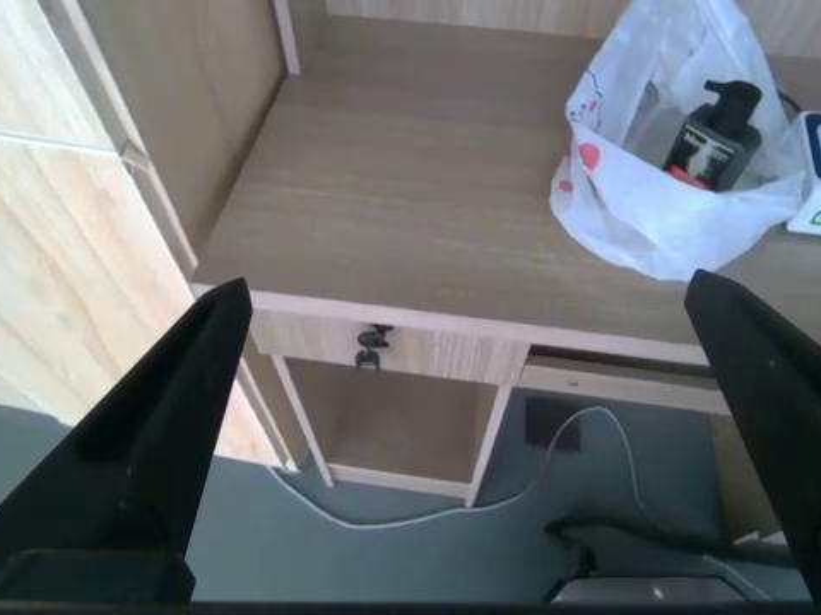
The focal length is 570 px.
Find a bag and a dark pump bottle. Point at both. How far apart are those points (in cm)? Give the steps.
Bag: at (662, 228), depth ~ 47.6 cm
Dark pump bottle: at (715, 144), depth ~ 49.8 cm
Difference in the image plane ~ 9.6 cm
Depth difference = 49.8 - 47.6 = 2.2 cm
Distance = sqrt(difference in the image plane**2 + depth difference**2) = sqrt(9.6**2 + 2.2**2) = 9.8 cm
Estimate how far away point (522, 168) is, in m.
0.61
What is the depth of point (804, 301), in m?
0.52
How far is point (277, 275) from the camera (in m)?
0.52
